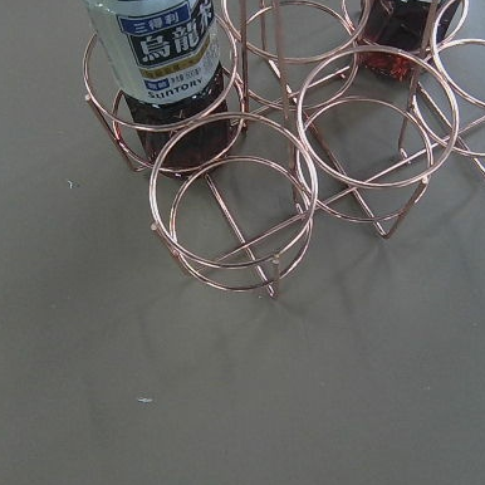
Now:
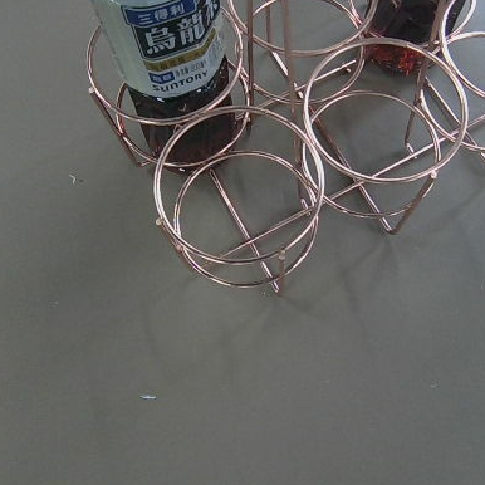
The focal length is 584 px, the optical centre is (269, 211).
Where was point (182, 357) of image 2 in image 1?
[178, 360]
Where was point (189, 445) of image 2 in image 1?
[184, 448]
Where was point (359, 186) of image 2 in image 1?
[353, 191]
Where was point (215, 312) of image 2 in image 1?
[211, 316]
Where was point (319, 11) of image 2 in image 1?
[314, 19]
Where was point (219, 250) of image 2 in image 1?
[214, 254]
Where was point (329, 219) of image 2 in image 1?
[324, 223]
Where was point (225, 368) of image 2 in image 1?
[221, 372]
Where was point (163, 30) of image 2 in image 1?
[158, 39]
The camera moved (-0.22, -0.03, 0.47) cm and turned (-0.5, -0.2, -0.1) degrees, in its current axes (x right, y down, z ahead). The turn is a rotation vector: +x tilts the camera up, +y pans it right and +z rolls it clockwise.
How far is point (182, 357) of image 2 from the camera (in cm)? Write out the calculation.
In image 1: (178, 360)
Lens distortion: small
Without the rotation = (178, 360) rotated by (0.5, 0.2, 0.1) degrees = (180, 354)
Parallax in y = 354 − 357 = -3 px, too small to triangulate
Estimated depth ≈ 38.1 cm
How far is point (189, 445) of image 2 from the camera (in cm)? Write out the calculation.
In image 1: (184, 448)
Lens distortion: small
Without the rotation = (184, 448) rotated by (0.5, 0.2, 0.1) degrees = (186, 442)
Parallax in x = 186 − 189 = -3 px, too small to triangulate
Estimated depth ≈ 36.4 cm
